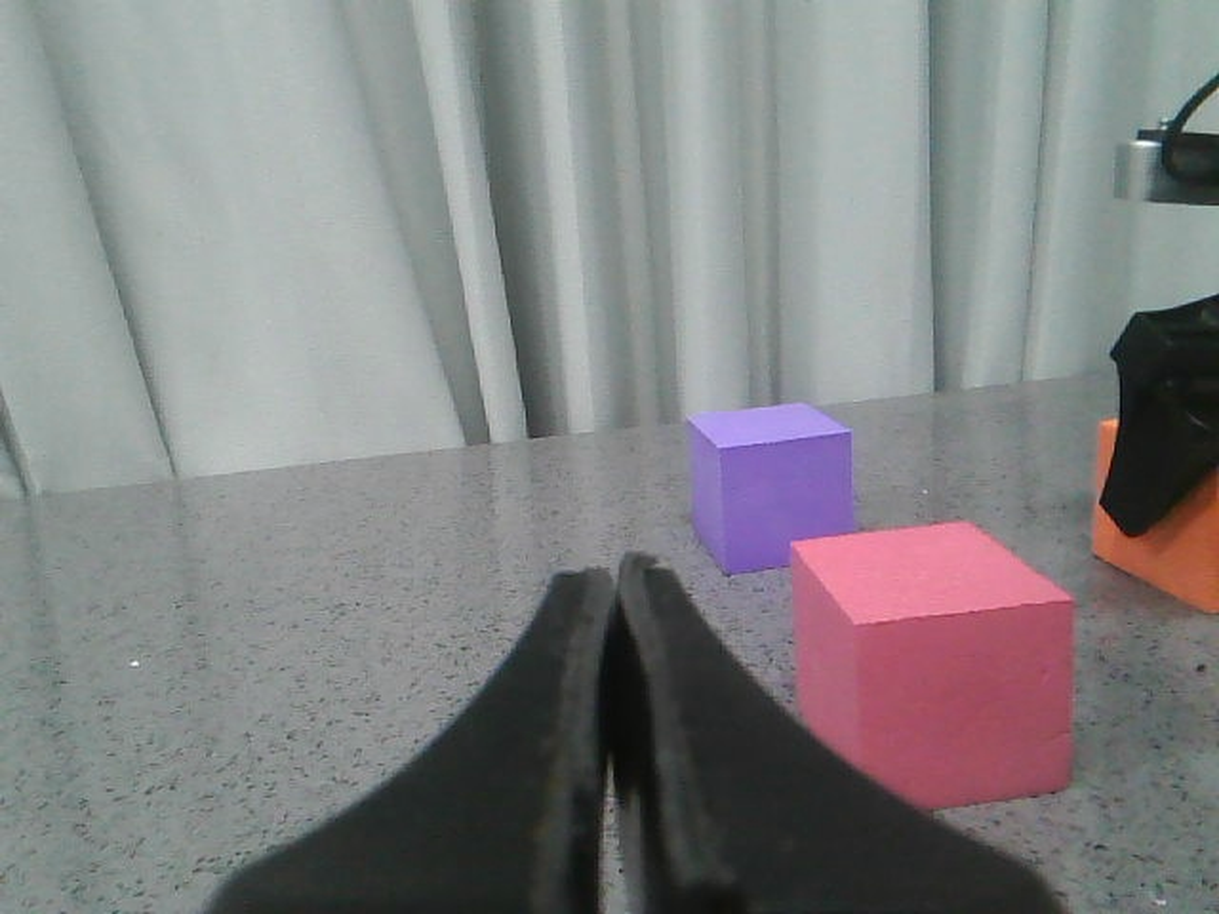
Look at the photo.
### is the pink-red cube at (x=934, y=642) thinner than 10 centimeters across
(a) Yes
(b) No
(a)

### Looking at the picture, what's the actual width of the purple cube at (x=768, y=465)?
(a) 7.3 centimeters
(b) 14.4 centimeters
(a)

